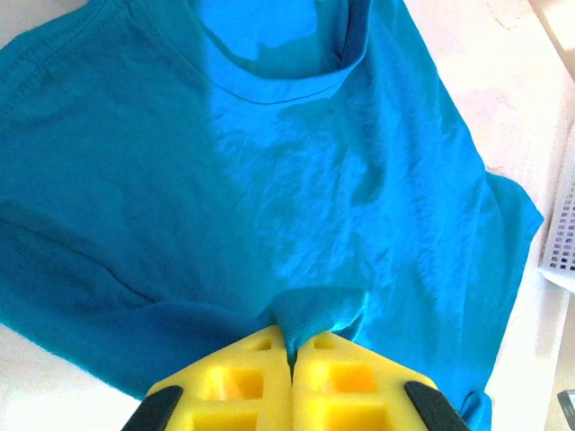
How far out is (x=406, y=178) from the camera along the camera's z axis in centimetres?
30.9

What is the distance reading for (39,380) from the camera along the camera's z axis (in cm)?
17.1

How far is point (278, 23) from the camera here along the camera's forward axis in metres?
0.223

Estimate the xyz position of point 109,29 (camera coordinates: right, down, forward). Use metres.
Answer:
(-0.087, -0.090, 0.170)

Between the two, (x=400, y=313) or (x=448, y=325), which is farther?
(x=448, y=325)

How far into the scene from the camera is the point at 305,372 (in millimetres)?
67

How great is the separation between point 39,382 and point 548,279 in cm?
71.6

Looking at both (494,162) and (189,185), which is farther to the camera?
(494,162)

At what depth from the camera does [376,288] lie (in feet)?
1.019

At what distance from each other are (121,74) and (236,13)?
7.6 centimetres

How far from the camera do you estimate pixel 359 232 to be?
0.294 m

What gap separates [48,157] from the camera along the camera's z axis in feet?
0.537

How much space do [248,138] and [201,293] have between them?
0.330ft

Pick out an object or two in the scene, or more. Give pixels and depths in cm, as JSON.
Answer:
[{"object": "shirt", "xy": [270, 180], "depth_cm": 23.9}]

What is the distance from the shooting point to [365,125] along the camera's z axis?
282mm

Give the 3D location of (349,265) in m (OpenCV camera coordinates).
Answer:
(0.050, 0.041, 0.289)

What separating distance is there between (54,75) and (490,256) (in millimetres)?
482

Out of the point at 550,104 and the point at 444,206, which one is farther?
the point at 550,104
